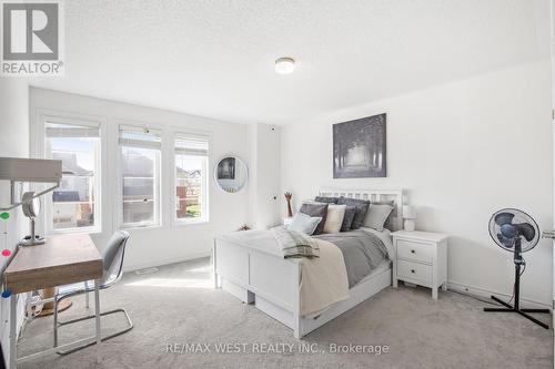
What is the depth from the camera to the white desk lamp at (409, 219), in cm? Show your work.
Opposite edges: (409, 204), (409, 231)
Real size parallel to the image plane ≈ 33.2 cm
Apparent size = 231 − 204 = 27 px
Focal length ≈ 260 px
Distance from the camera = focal length × real size ÷ apparent size = 260 × 33.2 ÷ 27 = 319.7 cm
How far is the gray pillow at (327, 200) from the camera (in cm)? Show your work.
Opposite edges: (314, 199), (338, 201)
Real size parallel to the image plane ≈ 37.4 cm
Apparent size = √((338 − 314)² + (201 − 199)²) = 24 px
Distance from the camera = focal length × real size ÷ apparent size = 260 × 37.4 ÷ 24 = 405.2 cm
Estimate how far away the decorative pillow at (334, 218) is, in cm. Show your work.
Opposite edges: (337, 204), (331, 233)
Real size parallel to the image plane ≈ 38.3 cm
Apparent size = √((337 − 331)² + (233 − 204)²) = 30 px
Distance from the camera = focal length × real size ÷ apparent size = 260 × 38.3 ÷ 30 = 331.9 cm
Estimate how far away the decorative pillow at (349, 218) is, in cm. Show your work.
Opposite edges: (351, 206), (345, 231)
Real size parallel to the image plane ≈ 33.7 cm
Apparent size = √((351 − 345)² + (231 − 206)²) = 26 px
Distance from the camera = focal length × real size ÷ apparent size = 260 × 33.7 ÷ 26 = 337.0 cm
